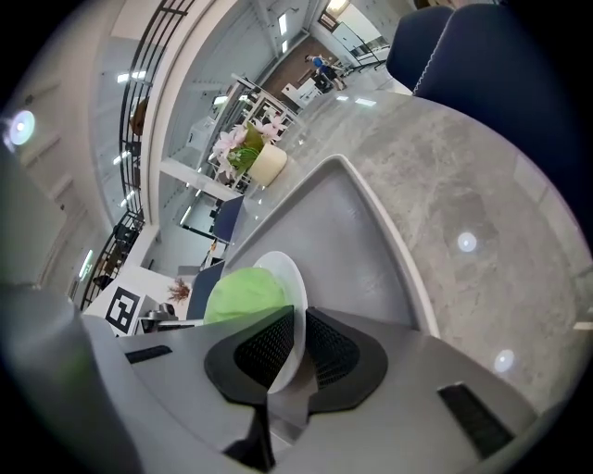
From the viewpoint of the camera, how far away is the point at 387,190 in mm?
109

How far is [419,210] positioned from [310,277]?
110 millimetres

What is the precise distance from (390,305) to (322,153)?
254 millimetres

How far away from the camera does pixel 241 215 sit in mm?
622

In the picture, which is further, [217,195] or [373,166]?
[217,195]

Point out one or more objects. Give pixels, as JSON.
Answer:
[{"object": "cabbage", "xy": [243, 294]}, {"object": "plate", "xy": [288, 277]}]

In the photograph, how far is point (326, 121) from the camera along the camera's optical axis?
0.280 meters

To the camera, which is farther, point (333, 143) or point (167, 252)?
point (167, 252)

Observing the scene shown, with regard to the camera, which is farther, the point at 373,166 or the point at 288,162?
the point at 288,162

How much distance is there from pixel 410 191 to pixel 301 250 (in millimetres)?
121

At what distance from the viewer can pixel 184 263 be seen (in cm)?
419.2

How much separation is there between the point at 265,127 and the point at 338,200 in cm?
38.1

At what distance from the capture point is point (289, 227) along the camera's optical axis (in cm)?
19.5

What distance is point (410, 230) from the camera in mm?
84

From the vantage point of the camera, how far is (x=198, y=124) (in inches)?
63.31

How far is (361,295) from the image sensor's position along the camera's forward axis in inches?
3.62

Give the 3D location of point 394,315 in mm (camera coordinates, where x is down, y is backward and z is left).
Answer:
(47, -70, -60)

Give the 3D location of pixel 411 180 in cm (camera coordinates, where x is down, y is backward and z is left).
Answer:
(-5.0, -9.2, -9.6)
